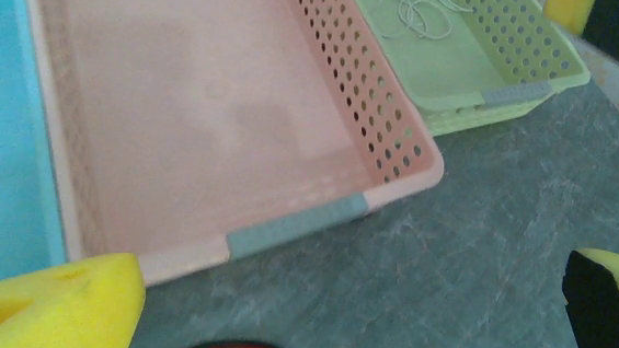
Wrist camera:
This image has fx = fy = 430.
Input: On a centred gripper, which side is a bumper pad against the blue basket located at (30, 221) least needed, right or left?
Output: right
Input: If a printed copy of the photo were rotated by 180 degrees once, where would the green basket located at (505, 58) be, left or right?
Output: left
Input: If you stood opposite the camera facing the lens, which side is the blue basket located at (30, 221) on, left or right?
Output: right
